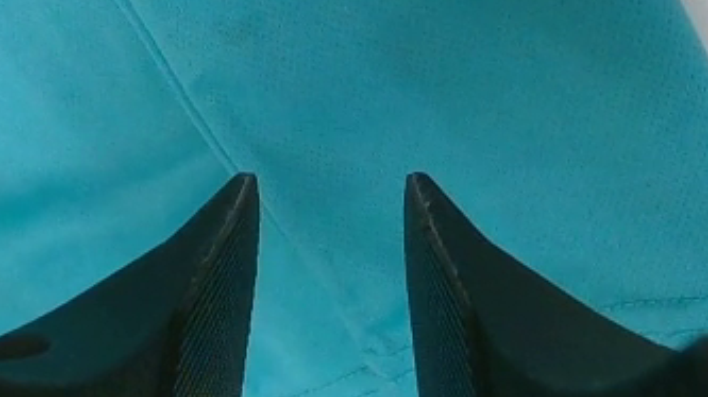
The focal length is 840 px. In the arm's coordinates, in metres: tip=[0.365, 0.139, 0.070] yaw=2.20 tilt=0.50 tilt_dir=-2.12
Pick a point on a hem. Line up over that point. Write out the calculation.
Hem: at (358, 383)
Spot straight below the gripper: (379, 74)
Error right in the picture ≈ -0.004 m
Error up in the picture ≈ -0.097 m
Picture right, in the arm's axes = (cos(yaw), sin(yaw)) = (cos(2.20), sin(2.20)) = (-0.589, 0.808)
Picture up, in the arm's axes = (-sin(yaw), cos(yaw)) = (-0.808, -0.589)
Move = error right × picture right + error up × picture up = -0.004 × (-0.589, 0.808) + (-0.097) × (-0.808, -0.589) = (0.081, 0.054) m
Goal = tip + move = (0.365, 0.139) + (0.081, 0.054) = (0.446, 0.193) m
Length of the move = √(0.081² + 0.054²) = 0.097 m
Lined up before the move (within 0.02 m)? 0.097 ≥ 0.02, so no
